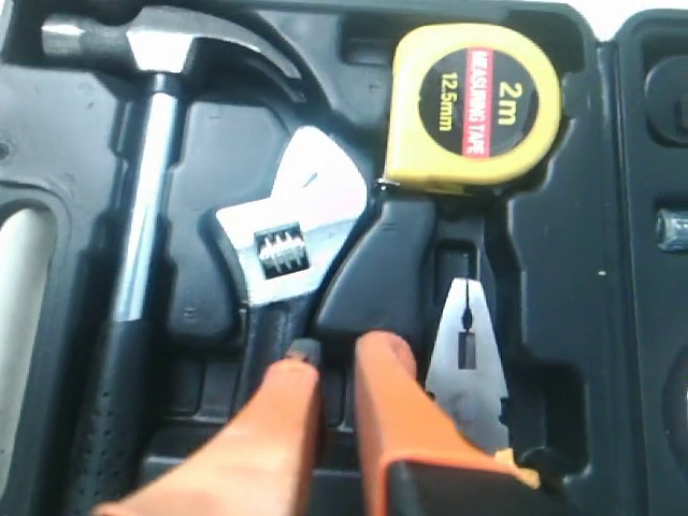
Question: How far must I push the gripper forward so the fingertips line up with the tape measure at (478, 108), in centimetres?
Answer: Still 7.4 centimetres.

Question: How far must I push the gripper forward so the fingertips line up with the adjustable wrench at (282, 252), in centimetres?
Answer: Still 5.2 centimetres.

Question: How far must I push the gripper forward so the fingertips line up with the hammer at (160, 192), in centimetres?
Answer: Still 6.3 centimetres.

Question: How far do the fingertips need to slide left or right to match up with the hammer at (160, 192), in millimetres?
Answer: Looks like 57 millimetres to the left.

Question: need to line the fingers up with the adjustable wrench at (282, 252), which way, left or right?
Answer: Confirmed: left.

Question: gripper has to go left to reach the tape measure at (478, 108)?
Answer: nope

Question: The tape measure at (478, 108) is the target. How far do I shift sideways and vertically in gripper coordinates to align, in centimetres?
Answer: Move 4.5 centimetres to the right and 5.1 centimetres up.

